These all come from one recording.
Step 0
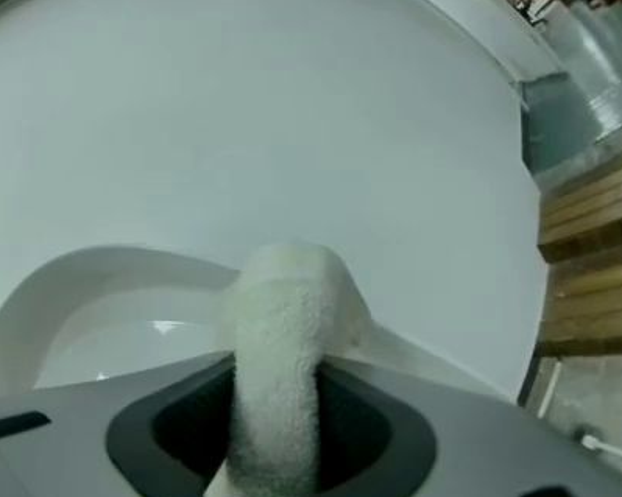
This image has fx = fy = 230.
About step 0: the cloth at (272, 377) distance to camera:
0.084 metres.
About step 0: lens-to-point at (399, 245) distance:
0.425 metres.
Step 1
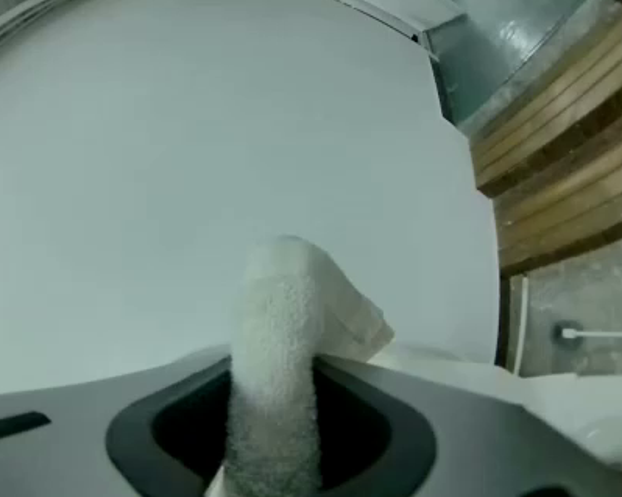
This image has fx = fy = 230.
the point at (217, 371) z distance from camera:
0.081 metres.
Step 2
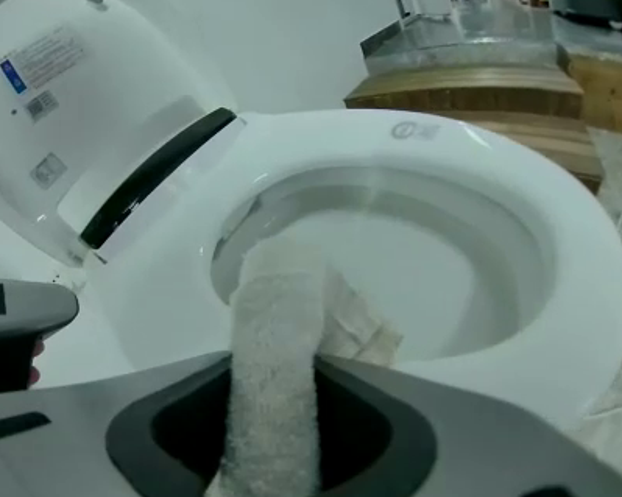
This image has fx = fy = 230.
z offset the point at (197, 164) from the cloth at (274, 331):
0.199 metres.
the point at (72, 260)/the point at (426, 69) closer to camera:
The point at (72, 260).
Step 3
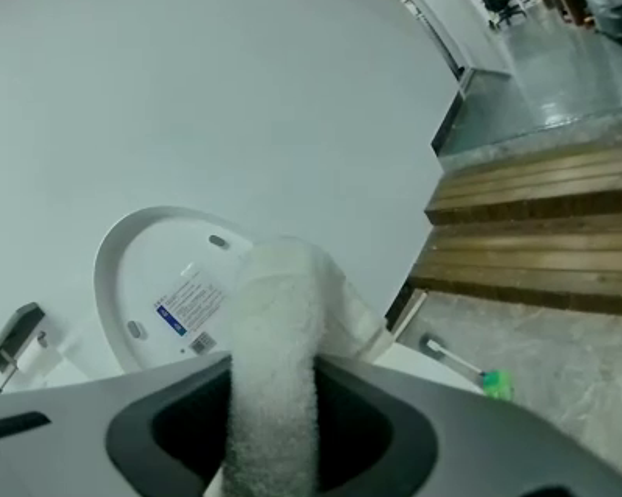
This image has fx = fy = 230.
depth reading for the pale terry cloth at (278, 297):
0.095 metres.
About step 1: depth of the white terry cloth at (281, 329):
0.092 metres.
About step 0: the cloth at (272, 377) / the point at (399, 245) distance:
0.388 metres.
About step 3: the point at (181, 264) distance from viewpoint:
0.464 metres.
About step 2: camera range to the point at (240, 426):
0.075 metres.
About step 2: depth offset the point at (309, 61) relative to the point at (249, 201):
0.491 metres.
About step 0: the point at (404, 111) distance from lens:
0.558 metres.
